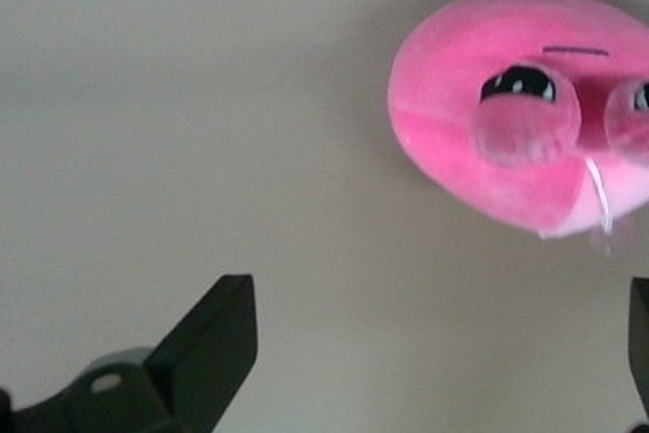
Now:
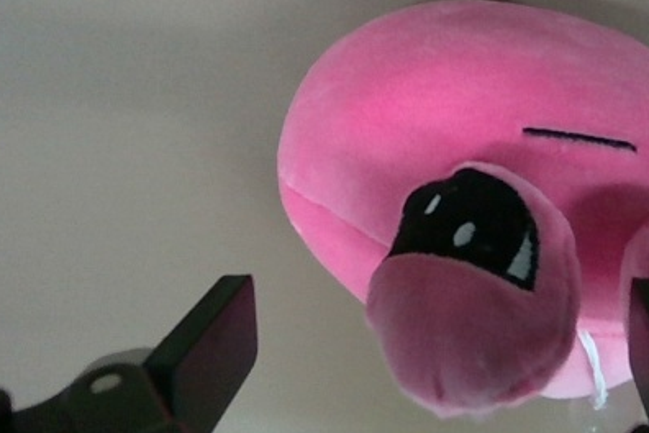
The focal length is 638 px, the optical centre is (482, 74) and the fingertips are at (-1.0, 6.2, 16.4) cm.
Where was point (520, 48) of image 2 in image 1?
[537, 7]
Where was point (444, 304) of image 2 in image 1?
[511, 114]
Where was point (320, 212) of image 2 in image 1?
[423, 119]
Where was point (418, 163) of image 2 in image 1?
[484, 73]
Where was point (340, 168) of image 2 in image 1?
[435, 87]
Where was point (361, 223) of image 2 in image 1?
[452, 116]
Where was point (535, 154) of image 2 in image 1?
[550, 60]
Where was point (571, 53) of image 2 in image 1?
[567, 8]
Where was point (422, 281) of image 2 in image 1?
[498, 108]
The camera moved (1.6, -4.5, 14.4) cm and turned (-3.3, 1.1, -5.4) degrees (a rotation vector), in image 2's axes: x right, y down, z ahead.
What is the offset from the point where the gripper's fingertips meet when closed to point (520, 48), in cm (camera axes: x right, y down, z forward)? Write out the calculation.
In image 1: (537, 7)
Lens distortion: small
Corrected for the turn = (537, 7) rotated by (3.3, -1.1, 5.4) degrees = (533, -25)
Disparity in y = -25 − 48 = -73 px
Pixels from centre = -25 − 74 = -99 px
Depth = (focal length × move down − pixels from centre × move ahead) / disparity = (638 × (-4.5) − (-99) × 14.4) / (-73) = (-2871 − (-1425.6)) / (-73) = -1445.4 / (-73) = 19.8 cm
Right of the camera = (x − centre x) × depth / focal length = (520 − 482) × 19.8 / 638 = 1.2 cm
Down from the camera = (y − centre y) × depth / focal length = (48 − 74) × 19.8 / 638 = -0.8 cm
Offset = (right, down, depth) − fingertips = (1.2, -0.8, 19.8) − (-1.0, 6.2, 16.4) = (2.2, -7.0, 3.4) cm
Between the fingers? no
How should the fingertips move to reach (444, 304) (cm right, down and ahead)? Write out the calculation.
In image 1: (511, 114)
Lens distortion: small
Corrected for the turn = (511, 114) rotated by (3.3, -1.1, 5.4) degrees = (497, 79)
Disparity in y = 79 − 304 = -225 px
Pixels from centre = 79 − 74 = 5 px
Depth = (focal length × move down − pixels from centre × move ahead) / disparity = (638 × (-4.5) − 5 × 14.4) / (-225) = (-2871 − 72) / (-225) = -2943 / (-225) = 13.1 cm
Right of the camera = (x − centre x) × depth / focal length = (444 − 482) × 13.1 / 638 = -0.8 cm
Down from the camera = (y − centre y) × depth / focal length = (304 − 74) × 13.1 / 638 = 4.7 cm
Offset = (right, down, depth) − fingertips = (-0.8, 4.7, 13.1) − (-1.0, 6.2, 16.4) = (0.2, -1.5, -3.3) cm
Between the fingers? maybe
